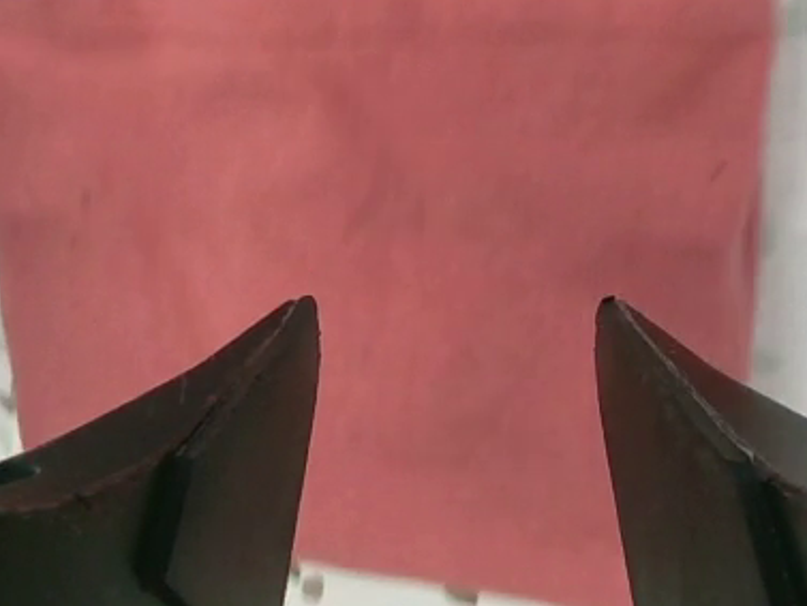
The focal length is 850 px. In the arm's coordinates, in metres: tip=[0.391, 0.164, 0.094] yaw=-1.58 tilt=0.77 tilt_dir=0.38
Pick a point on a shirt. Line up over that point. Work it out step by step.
Shirt: at (382, 101)
Where the gripper would land: (564, 237)
Gap right in the picture ≈ -0.051 m
Gap up in the picture ≈ 0.035 m
Picture right, in the arm's axes = (cos(yaw), sin(yaw)) = (cos(-1.58), sin(-1.58)) = (-0.009, -1.000)
Picture up, in the arm's axes = (-sin(yaw), cos(yaw)) = (1.000, -0.009)
Move = gap right × picture right + gap up × picture up = -0.051 × (-0.009, -1.000) + 0.035 × (1.000, -0.009) = (0.035, 0.051) m
New position = tip + move = (0.391, 0.164) + (0.035, 0.051) = (0.426, 0.215) m
Length of the move = √(0.035² + 0.051²) = 0.062 m
Lined up already (within 0.02 m)? 0.062 ≥ 0.02, so no
